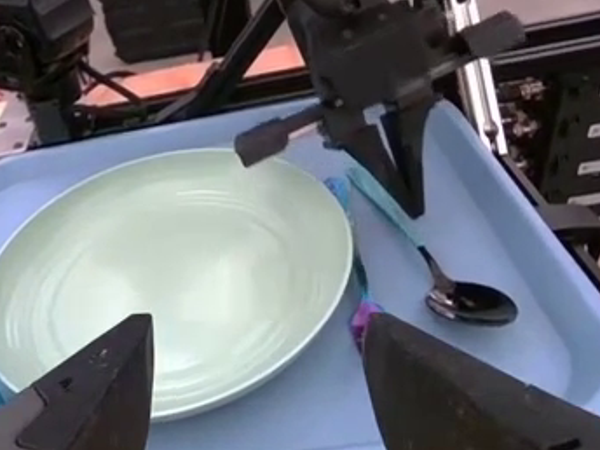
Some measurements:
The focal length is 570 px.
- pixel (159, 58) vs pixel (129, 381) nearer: pixel (129, 381)
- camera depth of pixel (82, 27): 48.9 cm
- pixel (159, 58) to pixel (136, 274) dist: 262.4 cm
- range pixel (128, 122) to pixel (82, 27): 9.9 cm
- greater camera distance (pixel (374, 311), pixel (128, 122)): pixel (128, 122)
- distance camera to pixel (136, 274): 39.1 cm
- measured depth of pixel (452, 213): 42.2 cm
